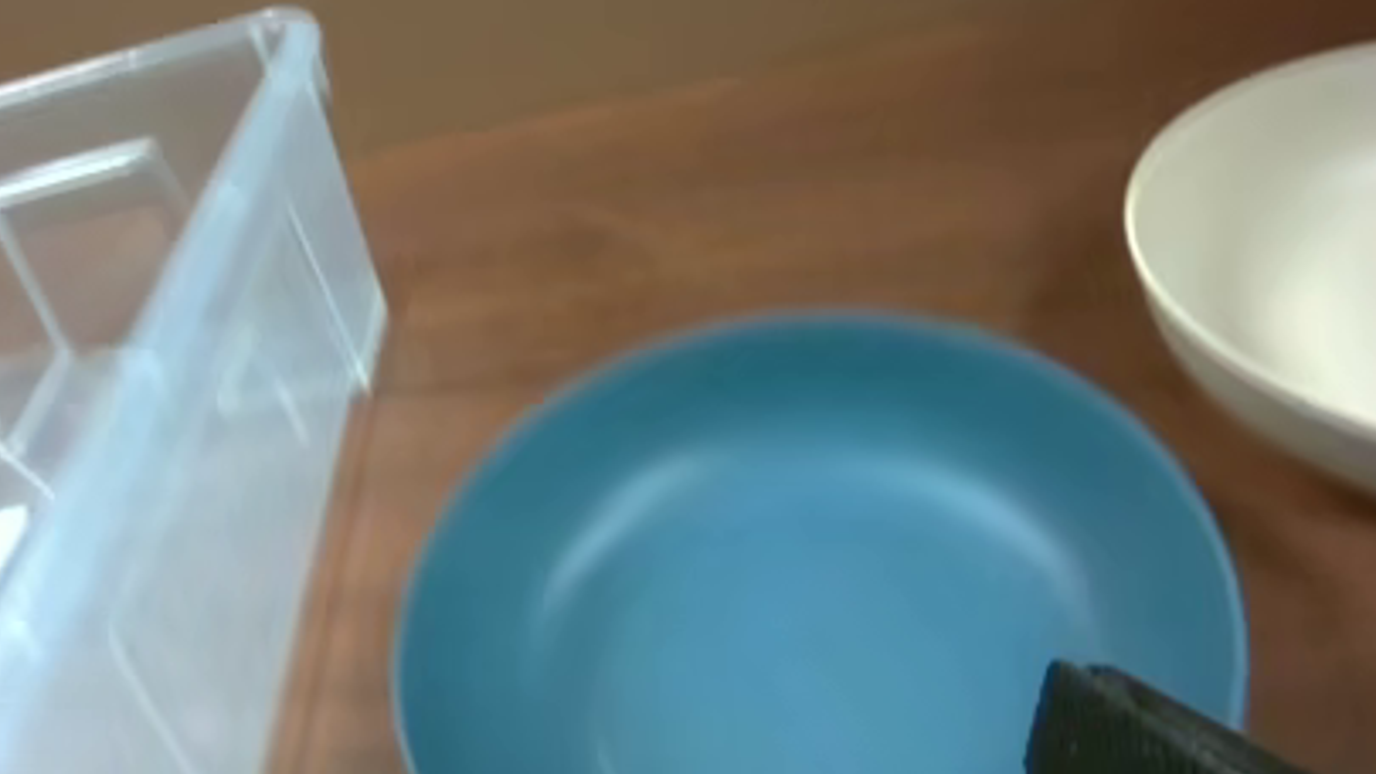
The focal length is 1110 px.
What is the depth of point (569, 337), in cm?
44.8
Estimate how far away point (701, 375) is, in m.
0.352
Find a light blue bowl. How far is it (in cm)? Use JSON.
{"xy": [772, 561], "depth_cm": 33.1}
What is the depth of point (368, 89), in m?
0.618
